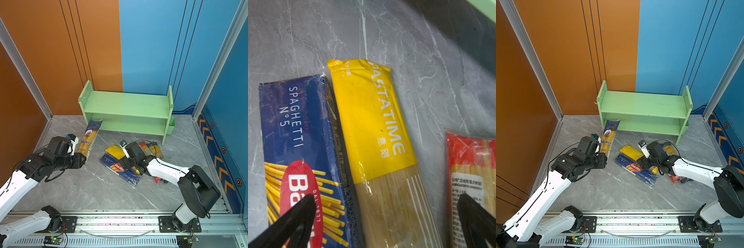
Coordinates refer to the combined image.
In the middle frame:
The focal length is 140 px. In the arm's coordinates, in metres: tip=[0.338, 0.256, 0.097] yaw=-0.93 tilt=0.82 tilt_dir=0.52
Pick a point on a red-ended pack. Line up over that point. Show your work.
Red-ended pack: at (479, 155)
Going straight down, the gripper lands at: (380, 191)
Gap right in the picture ≈ 0.123 m
Gap up in the picture ≈ 0.034 m
Picture right, in the arm's axes = (cos(yaw), sin(yaw)) = (cos(-0.93), sin(-0.93)) = (0.598, -0.802)
Picture up, in the arm's axes = (-sin(yaw), cos(yaw)) = (0.802, 0.598)
Move = gap right × picture right + gap up × picture up = 0.123 × (0.598, -0.802) + 0.034 × (0.802, 0.598) = (0.101, -0.078) m
New position = tip + move = (0.338, 0.256) + (0.101, -0.078) = (0.439, 0.178) m
Distance to move = √(0.101² + (-0.078)²) = 0.128 m
Lined up to begin with (within 0.02 m)? 0.128 ≥ 0.02, so no
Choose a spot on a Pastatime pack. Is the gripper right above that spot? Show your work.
Pastatime pack: at (373, 112)
Going straight down, the gripper lands at: (380, 191)
Gap right in the picture ≈ -0.009 m
Gap up in the picture ≈ 0.082 m
Picture right, in the arm's axes = (cos(yaw), sin(yaw)) = (cos(-0.93), sin(-0.93)) = (0.598, -0.802)
Picture up, in the arm's axes = (-sin(yaw), cos(yaw)) = (0.802, 0.598)
Move = gap right × picture right + gap up × picture up = -0.009 × (0.598, -0.802) + 0.082 × (0.802, 0.598) = (0.060, 0.056) m
New position = tip + move = (0.338, 0.256) + (0.060, 0.056) = (0.398, 0.312) m
Distance to move = √(0.060² + 0.056²) = 0.082 m
Lined up (within 0.02 m)? 0.082 ≥ 0.02, so no
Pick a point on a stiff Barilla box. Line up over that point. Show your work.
Stiff Barilla box: at (297, 120)
Going straight down, the gripper lands at: (380, 191)
Gap right in the picture ≈ -0.089 m
Gap up in the picture ≈ 0.066 m
Picture right, in the arm's axes = (cos(yaw), sin(yaw)) = (cos(-0.93), sin(-0.93)) = (0.598, -0.802)
Picture up, in the arm's axes = (-sin(yaw), cos(yaw)) = (0.802, 0.598)
Move = gap right × picture right + gap up × picture up = -0.089 × (0.598, -0.802) + 0.066 × (0.802, 0.598) = (0.000, 0.111) m
New position = tip + move = (0.338, 0.256) + (0.000, 0.111) = (0.338, 0.367) m
Distance to move = √(0.000² + 0.111²) = 0.111 m
Lined up to begin with (within 0.02 m)? 0.111 ≥ 0.02, so no
